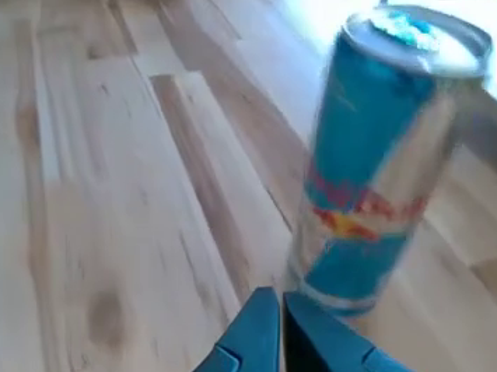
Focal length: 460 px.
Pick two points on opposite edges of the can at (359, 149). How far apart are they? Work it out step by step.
Real size ≈ 4.8 cm
Endpoints: (316, 130), (434, 183)
Apparent size = √((434 - 316)² + (183 - 130)²) = 129 px
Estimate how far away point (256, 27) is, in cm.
45.1
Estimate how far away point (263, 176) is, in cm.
29.9
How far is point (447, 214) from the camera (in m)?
0.287
